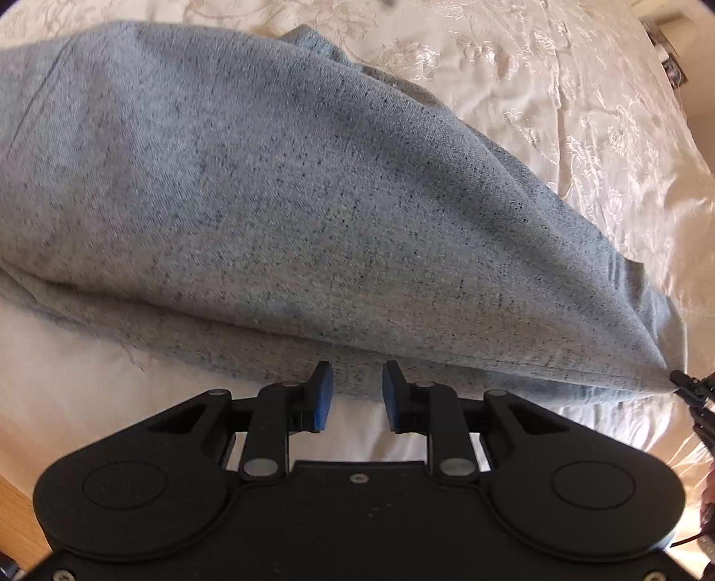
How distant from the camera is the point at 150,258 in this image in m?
0.141

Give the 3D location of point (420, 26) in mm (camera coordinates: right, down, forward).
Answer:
(57, -260, 244)

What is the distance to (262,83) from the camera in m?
0.150

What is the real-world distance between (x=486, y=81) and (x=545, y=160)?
10.2 centimetres

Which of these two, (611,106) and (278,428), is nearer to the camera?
(278,428)

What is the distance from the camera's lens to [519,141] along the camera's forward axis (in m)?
0.271

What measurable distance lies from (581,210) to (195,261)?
369 mm

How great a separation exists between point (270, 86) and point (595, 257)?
13.05 inches

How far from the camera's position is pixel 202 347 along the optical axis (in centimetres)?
15.2

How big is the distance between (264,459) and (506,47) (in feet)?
1.451

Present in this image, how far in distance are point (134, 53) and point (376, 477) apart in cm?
25.0

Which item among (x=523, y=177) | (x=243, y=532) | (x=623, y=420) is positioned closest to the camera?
(x=243, y=532)

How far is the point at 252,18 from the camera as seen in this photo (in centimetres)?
18.1

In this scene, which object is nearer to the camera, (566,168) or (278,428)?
(278,428)

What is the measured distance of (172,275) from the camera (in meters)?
0.143

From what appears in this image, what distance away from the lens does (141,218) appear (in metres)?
0.139

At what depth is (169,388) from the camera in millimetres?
149

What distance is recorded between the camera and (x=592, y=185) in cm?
32.1

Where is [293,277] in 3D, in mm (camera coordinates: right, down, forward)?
(-32, -6, 149)

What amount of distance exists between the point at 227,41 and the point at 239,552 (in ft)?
0.736

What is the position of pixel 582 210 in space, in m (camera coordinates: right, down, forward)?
(0.248, -0.091, 0.304)

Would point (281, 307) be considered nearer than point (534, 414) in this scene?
No

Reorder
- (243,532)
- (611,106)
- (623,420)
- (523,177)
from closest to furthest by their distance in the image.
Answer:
(243,532) < (523,177) < (623,420) < (611,106)
